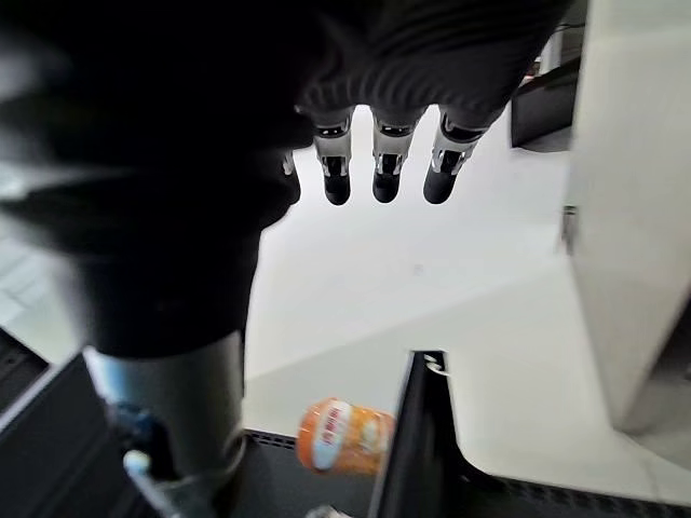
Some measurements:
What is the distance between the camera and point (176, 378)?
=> 8cm
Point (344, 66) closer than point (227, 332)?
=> Yes
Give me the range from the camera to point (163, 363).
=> 8cm
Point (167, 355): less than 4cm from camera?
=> No
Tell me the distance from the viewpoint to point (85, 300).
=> 7cm
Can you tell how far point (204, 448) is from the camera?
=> 10cm
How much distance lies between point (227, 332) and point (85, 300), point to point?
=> 3cm
